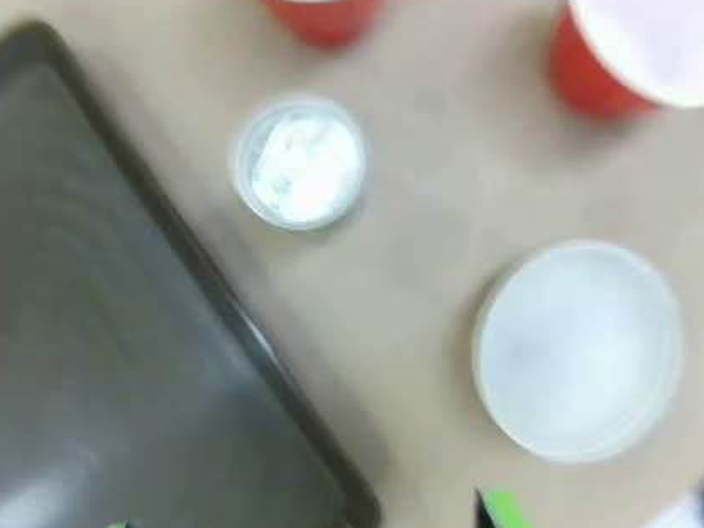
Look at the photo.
From the viewpoint of this photo, the spot at (x=351, y=339) is 0.347 m away.
From the viewpoint of this photo, the spot at (x=510, y=261) is 0.347 m away.
From the viewpoint of this photo, the spot at (x=24, y=271) is 0.342 m away.
From the viewpoint of this photo, the spot at (x=376, y=484) is 0.348 m away.
From the viewpoint of this photo, the spot at (x=540, y=322) is 0.347 m away.
From the viewpoint of this photo, the spot at (x=660, y=268) is 0.348 m away.
Between the spot at (x=540, y=322) and the spot at (x=510, y=261), the distance is 0.040 m.
